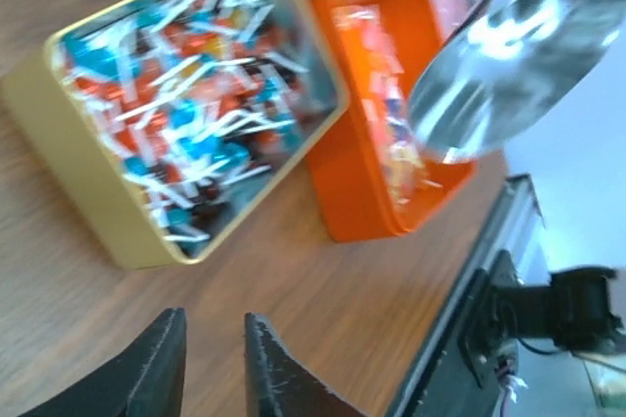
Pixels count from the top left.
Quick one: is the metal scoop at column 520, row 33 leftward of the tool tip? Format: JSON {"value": false}
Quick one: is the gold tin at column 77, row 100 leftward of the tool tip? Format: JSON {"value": true}
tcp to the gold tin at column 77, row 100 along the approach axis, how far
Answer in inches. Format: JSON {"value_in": 3.9}
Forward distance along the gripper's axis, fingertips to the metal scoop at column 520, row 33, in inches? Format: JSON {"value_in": 3.9}
